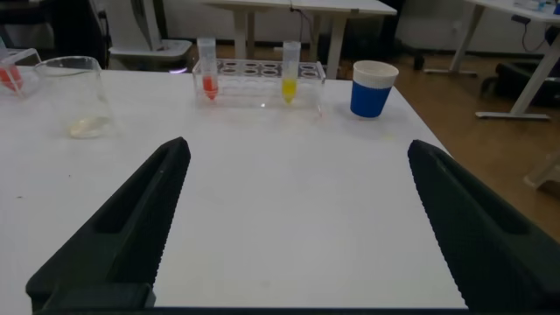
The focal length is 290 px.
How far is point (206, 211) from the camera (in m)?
0.35
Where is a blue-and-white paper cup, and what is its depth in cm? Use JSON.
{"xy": [376, 73], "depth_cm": 51.3}
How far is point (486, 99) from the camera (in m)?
2.42
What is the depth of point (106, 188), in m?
0.37
